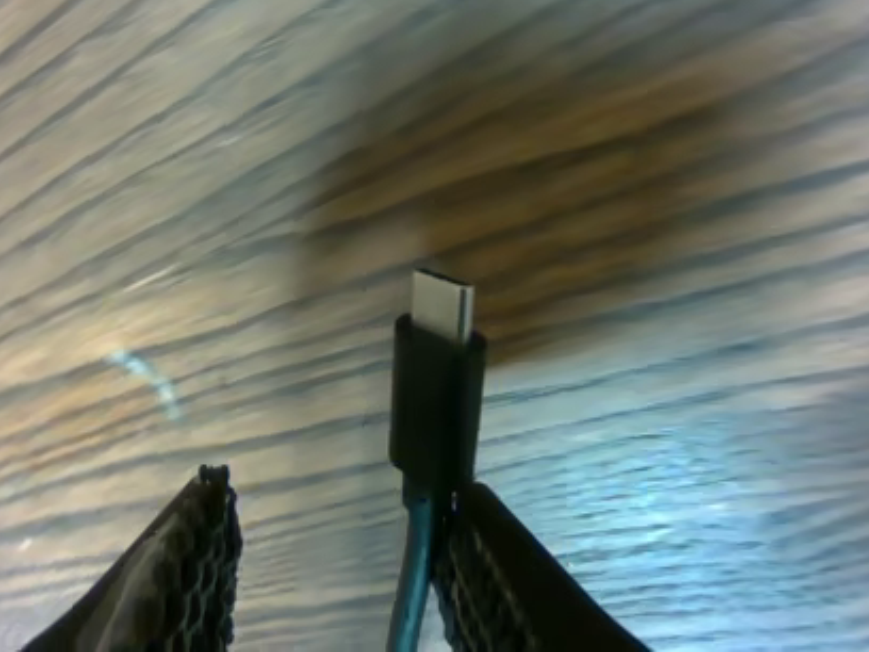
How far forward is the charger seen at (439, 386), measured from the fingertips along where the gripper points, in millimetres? ~12 mm
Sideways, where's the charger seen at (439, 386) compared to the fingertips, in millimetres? 12 mm to the right
